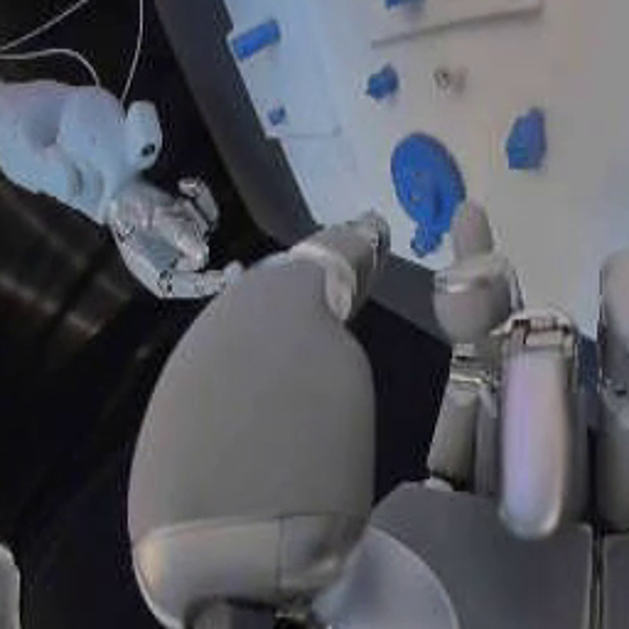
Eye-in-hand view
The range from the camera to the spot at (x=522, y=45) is 10.6 centimeters.
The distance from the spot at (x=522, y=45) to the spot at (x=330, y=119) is 16.8 centimeters.
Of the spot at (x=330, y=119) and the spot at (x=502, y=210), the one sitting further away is the spot at (x=330, y=119).
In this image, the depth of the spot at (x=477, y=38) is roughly 12.2 centimeters.
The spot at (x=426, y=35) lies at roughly 14.6 centimeters from the camera.
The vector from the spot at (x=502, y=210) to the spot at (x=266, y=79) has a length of 24.2 centimeters.
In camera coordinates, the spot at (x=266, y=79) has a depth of 29.5 centimeters.
